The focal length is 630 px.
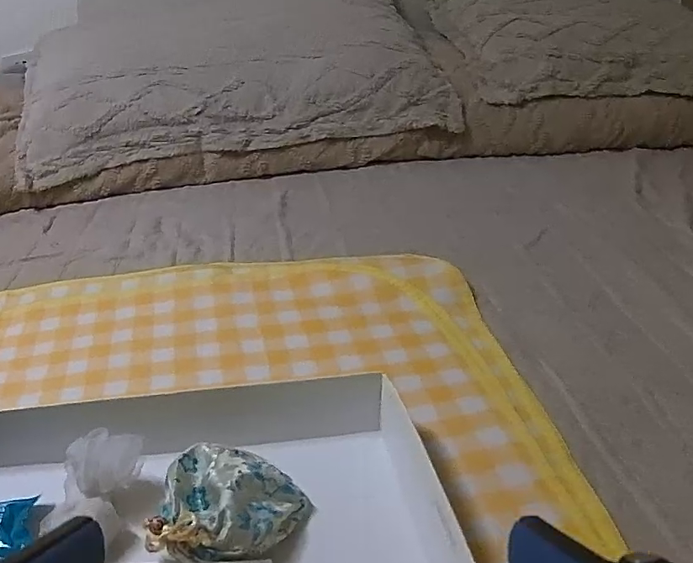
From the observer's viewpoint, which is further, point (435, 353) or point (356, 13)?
point (356, 13)

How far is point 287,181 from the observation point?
92.5cm

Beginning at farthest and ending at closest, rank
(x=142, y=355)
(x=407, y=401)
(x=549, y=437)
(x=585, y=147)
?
(x=585, y=147), (x=142, y=355), (x=407, y=401), (x=549, y=437)

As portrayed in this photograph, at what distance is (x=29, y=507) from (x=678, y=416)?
488 mm

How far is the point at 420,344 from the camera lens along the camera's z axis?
1.785 ft

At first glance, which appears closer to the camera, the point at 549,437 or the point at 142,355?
the point at 549,437

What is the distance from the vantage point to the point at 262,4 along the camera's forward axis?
1.082 meters

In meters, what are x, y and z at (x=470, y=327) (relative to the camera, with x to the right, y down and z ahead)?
(0.114, 0.041, 0.569)

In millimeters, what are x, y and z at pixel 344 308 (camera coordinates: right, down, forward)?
(-2, 26, 593)

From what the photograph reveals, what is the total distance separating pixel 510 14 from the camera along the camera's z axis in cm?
109.1

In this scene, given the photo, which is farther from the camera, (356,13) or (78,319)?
(356,13)

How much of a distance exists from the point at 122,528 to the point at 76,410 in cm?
9.0

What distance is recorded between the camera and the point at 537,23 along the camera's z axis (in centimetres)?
106.9

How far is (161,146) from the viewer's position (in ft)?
2.927

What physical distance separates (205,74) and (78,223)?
31.7cm

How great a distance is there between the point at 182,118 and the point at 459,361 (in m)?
0.600

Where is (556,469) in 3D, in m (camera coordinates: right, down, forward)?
(0.148, 0.127, 0.405)

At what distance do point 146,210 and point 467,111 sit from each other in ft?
1.728

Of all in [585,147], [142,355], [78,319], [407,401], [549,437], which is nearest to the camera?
[549,437]

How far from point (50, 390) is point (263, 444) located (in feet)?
0.658

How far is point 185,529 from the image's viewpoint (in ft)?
1.017

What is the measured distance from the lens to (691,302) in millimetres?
602

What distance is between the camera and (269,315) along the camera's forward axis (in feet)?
1.904
